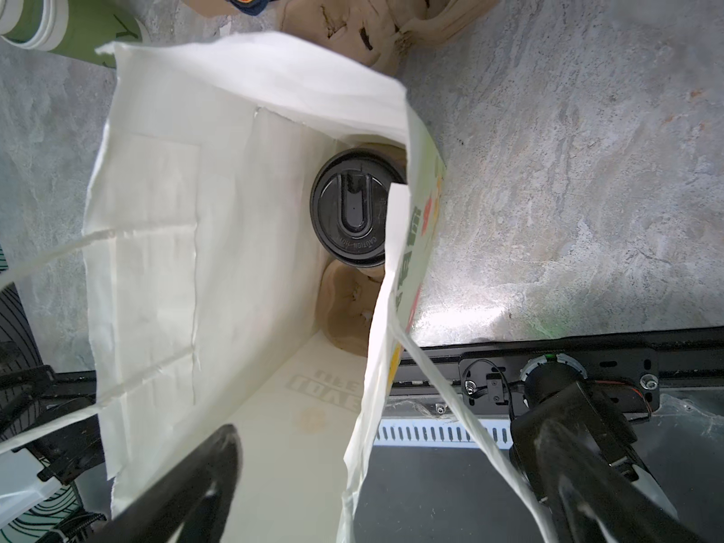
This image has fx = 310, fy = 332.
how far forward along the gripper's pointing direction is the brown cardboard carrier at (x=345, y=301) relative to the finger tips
roughly 25.1 cm
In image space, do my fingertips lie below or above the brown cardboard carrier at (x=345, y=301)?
below
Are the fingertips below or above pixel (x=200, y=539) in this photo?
above
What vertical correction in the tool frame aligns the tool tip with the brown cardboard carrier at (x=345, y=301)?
11.0 cm down
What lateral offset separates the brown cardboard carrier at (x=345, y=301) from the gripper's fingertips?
4.9 cm left
